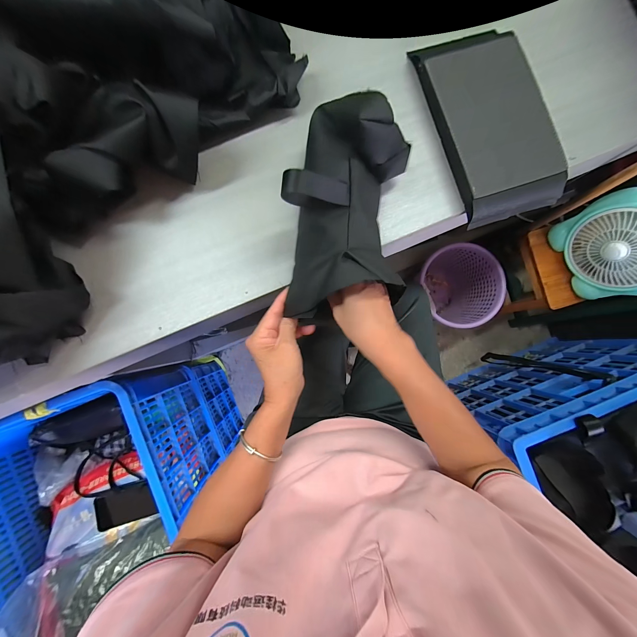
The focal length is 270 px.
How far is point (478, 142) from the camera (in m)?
0.391
